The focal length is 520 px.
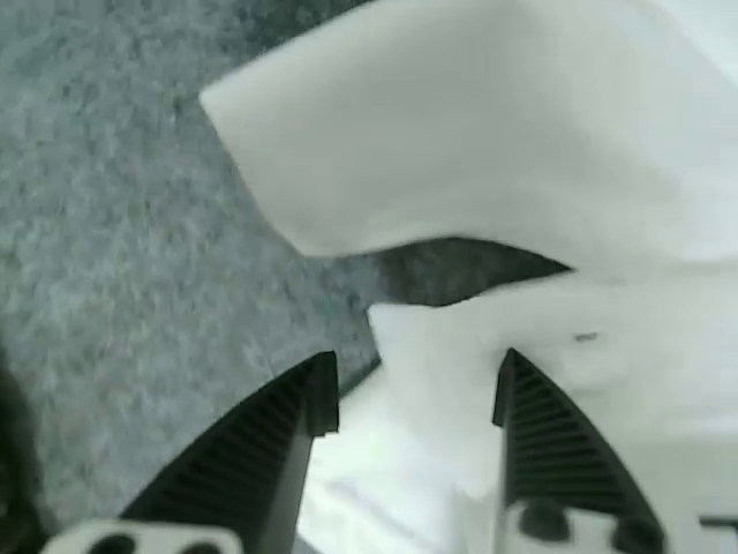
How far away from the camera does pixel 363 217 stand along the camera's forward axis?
0.151m

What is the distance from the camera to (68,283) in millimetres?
161

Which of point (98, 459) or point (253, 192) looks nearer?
point (253, 192)

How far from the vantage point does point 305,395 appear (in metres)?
0.115

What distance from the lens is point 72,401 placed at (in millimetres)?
172

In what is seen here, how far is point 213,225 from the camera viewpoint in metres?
0.155

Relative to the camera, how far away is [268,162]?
147mm

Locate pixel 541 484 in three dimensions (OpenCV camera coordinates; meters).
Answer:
(0.028, 0.033, 0.085)

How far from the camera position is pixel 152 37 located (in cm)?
14.0

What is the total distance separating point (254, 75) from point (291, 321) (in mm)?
72

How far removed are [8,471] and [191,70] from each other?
14.4cm

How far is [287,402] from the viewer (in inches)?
4.38

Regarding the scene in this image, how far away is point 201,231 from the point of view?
15.5cm

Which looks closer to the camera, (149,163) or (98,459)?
(149,163)

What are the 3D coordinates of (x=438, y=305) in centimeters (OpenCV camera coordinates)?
(2.2, 0.8, 16.0)

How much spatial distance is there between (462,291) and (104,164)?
11.1cm

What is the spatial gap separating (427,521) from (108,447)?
111mm

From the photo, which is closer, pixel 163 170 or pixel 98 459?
pixel 163 170

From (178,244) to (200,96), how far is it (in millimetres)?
43

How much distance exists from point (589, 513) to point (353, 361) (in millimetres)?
97

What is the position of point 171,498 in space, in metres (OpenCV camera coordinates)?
(-0.031, 0.035, 0.083)
